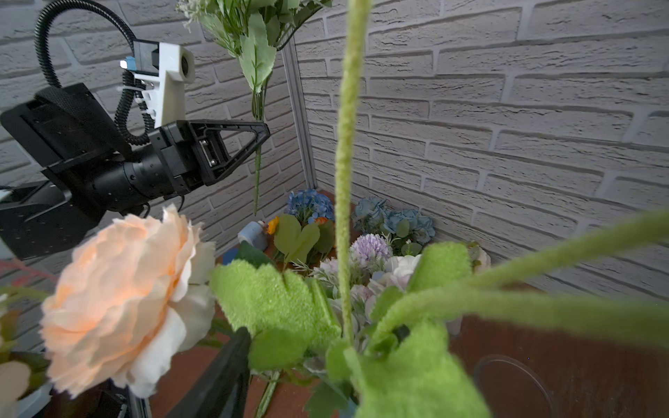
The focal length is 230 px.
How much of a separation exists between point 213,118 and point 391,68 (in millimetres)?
503

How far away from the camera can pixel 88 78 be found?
49.4 centimetres

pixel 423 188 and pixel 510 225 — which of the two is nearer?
pixel 510 225

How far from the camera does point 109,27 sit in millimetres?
492

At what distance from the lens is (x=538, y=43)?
377mm

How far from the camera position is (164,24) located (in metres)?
0.548

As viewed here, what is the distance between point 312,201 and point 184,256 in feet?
2.111

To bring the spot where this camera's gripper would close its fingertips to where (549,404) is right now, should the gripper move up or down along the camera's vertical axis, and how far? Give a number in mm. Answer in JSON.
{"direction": "down", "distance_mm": 242}

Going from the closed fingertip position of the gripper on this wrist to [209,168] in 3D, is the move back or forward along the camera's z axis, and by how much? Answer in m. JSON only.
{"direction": "forward", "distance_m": 0.163}

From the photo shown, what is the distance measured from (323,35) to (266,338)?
75.9 cm

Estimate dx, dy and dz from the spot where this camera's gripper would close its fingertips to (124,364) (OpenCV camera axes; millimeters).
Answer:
(-78, 10, 0)

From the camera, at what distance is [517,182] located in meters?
0.486

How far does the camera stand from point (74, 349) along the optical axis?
8.6 cm

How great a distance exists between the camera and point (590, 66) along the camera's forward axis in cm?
35.0

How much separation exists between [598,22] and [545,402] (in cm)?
53.0

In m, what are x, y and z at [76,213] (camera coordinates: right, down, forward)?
(-0.252, 0.009, 0.242)

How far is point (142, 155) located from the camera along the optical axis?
25.5 centimetres

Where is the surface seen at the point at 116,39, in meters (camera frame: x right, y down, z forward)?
(-0.438, -0.332, 0.504)

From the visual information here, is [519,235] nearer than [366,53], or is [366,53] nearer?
[519,235]

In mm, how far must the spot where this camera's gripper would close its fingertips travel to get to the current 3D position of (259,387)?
455

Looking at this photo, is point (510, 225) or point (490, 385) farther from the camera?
point (510, 225)

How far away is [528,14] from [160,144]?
1.810ft

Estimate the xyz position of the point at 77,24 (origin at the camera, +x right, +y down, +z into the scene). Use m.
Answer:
(-0.478, -0.332, 0.462)

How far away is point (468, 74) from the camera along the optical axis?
1.516 feet

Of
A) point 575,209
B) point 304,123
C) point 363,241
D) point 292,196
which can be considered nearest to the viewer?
point 363,241

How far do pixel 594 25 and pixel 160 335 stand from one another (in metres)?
0.583

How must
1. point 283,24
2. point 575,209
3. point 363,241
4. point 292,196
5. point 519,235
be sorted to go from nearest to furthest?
point 283,24 < point 363,241 < point 575,209 < point 519,235 < point 292,196
